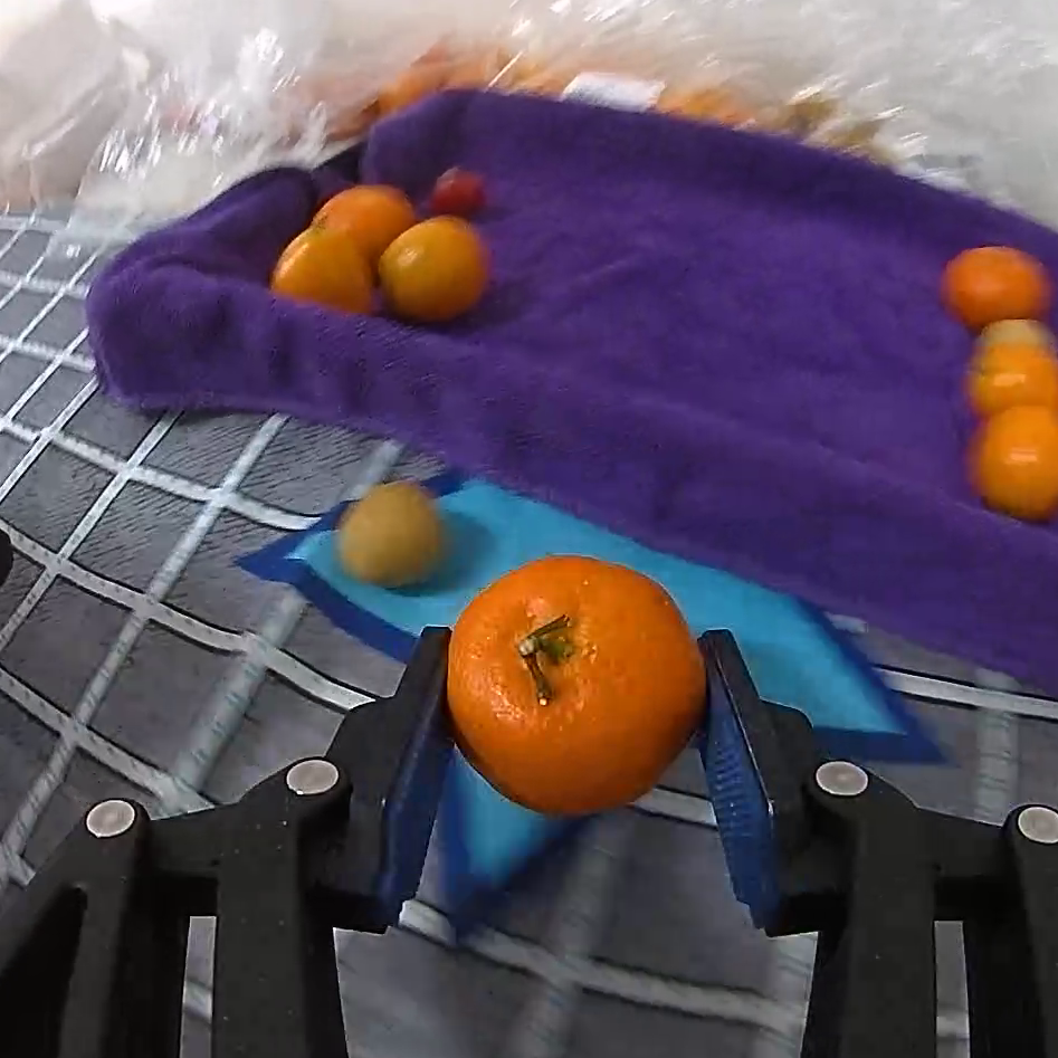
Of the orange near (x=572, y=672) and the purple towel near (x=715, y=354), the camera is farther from the purple towel.
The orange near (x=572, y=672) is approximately 38 mm in width.
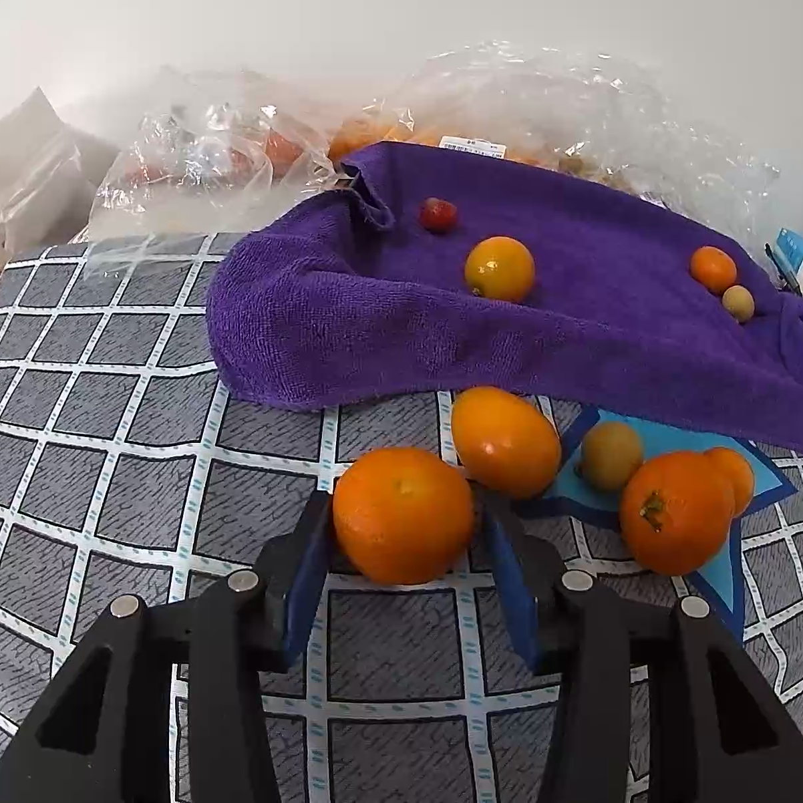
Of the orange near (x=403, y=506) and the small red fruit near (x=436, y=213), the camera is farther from the small red fruit.
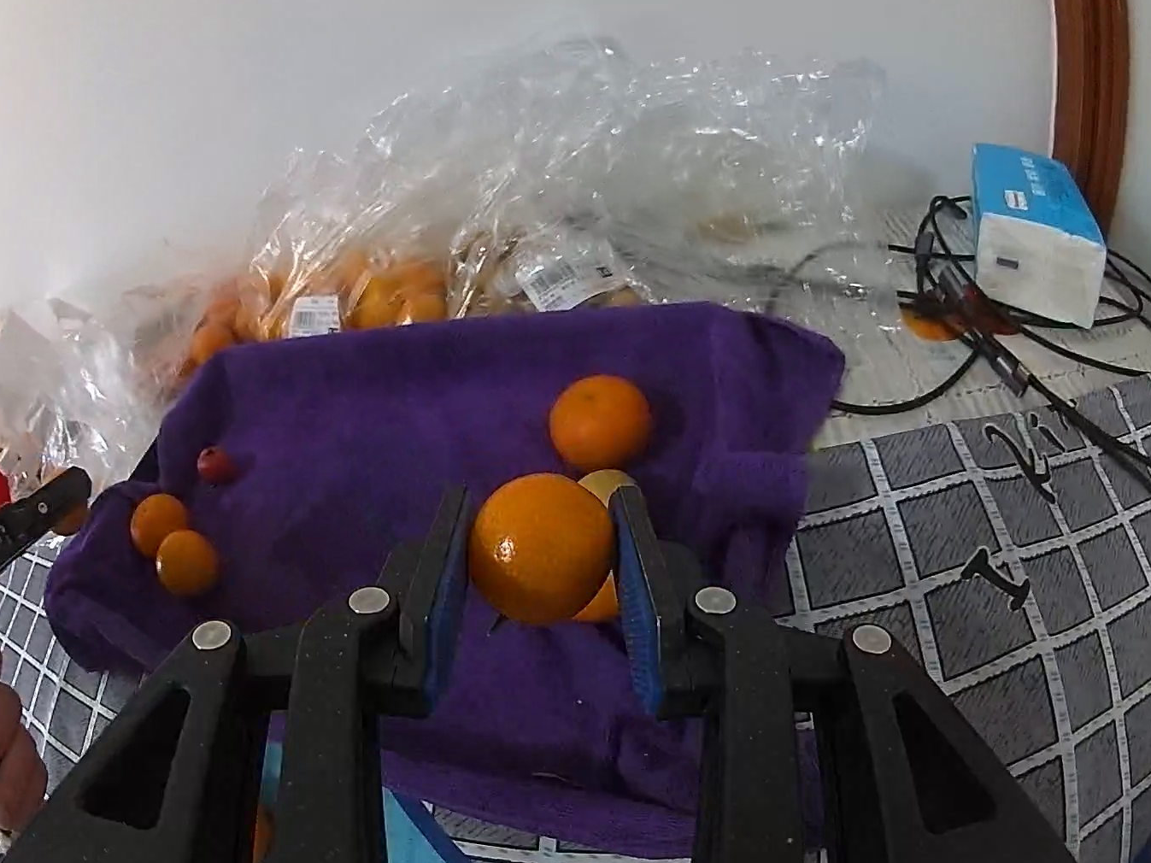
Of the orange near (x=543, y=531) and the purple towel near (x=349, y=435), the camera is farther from the purple towel.
